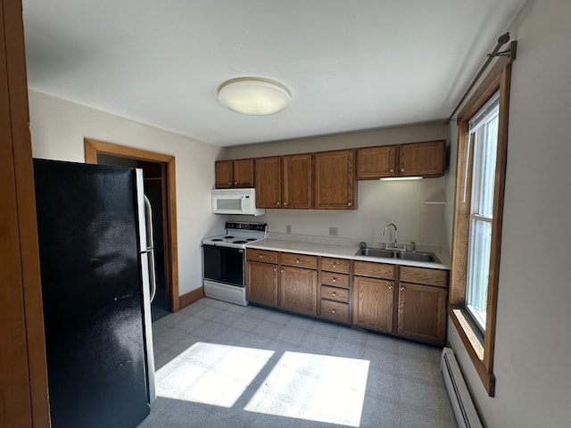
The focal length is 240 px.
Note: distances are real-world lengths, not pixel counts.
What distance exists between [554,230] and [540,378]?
55 centimetres

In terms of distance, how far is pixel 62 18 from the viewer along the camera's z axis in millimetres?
1155

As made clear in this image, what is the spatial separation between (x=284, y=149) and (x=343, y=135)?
867 mm

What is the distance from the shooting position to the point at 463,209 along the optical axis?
6.64 feet

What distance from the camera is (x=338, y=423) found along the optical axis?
1.59m

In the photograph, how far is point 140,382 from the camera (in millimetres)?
1583

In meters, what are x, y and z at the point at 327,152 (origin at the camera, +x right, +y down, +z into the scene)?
(0.52, -0.76, 2.98)

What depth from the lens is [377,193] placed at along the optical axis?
9.96 ft

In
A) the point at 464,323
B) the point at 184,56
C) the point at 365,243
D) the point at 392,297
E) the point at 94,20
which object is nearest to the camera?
the point at 94,20

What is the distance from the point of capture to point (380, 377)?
6.57 feet

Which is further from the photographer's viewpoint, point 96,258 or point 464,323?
point 464,323

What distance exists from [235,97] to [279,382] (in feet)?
7.44

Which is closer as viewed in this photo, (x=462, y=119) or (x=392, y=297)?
(x=462, y=119)

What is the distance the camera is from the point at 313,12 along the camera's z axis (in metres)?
1.13

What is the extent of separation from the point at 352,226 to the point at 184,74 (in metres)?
2.48

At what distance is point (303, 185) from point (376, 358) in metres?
2.04

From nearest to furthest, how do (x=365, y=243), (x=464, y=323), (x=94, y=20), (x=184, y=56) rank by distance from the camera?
(x=94, y=20)
(x=184, y=56)
(x=464, y=323)
(x=365, y=243)

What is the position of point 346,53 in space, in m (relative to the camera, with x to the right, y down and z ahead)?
(0.36, -0.96, 1.43)

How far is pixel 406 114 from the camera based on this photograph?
8.09 feet

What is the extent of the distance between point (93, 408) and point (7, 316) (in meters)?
1.27

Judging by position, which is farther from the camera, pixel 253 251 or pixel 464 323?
pixel 253 251

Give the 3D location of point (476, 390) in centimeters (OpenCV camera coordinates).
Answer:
(119, 110, 149)

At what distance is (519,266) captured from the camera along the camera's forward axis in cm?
107
